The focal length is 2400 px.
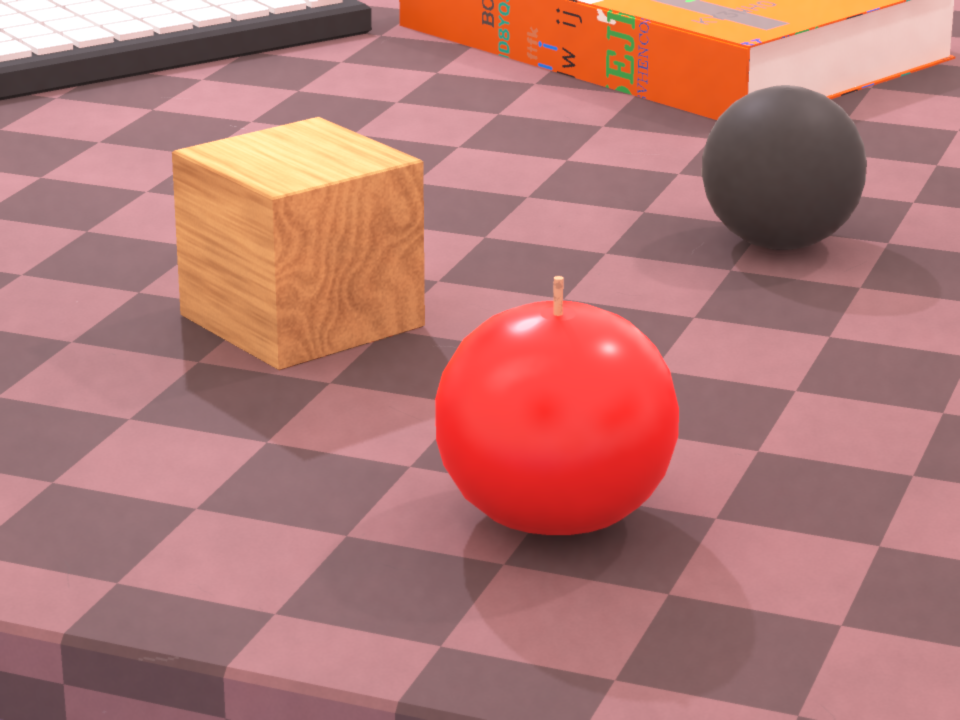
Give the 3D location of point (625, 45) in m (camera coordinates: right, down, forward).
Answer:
(0.060, -0.131, 0.997)

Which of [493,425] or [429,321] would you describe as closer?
[493,425]

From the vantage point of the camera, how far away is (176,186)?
76.2cm

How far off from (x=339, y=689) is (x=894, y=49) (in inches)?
21.26

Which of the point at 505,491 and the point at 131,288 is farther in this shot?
the point at 131,288

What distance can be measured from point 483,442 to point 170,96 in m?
0.428

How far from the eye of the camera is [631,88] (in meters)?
1.002

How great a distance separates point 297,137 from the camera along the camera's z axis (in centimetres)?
77.1

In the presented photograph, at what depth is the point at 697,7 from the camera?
1.001 m

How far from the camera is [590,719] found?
1.832ft

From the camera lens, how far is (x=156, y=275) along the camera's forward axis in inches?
32.08

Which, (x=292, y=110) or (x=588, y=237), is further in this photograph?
(x=292, y=110)

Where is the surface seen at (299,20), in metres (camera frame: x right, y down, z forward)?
(-0.080, -0.150, 1.063)

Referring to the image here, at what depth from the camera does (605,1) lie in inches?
39.76

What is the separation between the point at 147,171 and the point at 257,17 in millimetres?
170

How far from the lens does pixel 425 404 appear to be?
71.9 cm

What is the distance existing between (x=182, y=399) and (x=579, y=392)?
162mm

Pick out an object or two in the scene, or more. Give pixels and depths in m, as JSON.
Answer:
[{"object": "ball", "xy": [784, 167], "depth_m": 0.802}]
